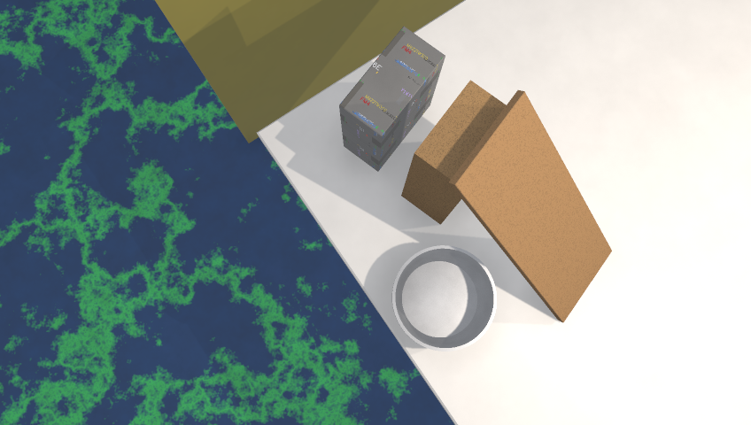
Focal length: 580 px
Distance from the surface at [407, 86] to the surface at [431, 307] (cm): 23.8 centimeters
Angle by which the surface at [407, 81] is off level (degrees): 0 degrees
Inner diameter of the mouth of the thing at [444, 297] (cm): 10.0 centimeters
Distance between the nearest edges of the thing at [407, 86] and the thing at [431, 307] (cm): 10.3 centimeters
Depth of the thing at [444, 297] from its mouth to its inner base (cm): 3.9 centimeters
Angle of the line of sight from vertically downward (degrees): 10 degrees
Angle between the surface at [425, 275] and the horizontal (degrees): 0 degrees
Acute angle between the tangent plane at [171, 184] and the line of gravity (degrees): 90 degrees
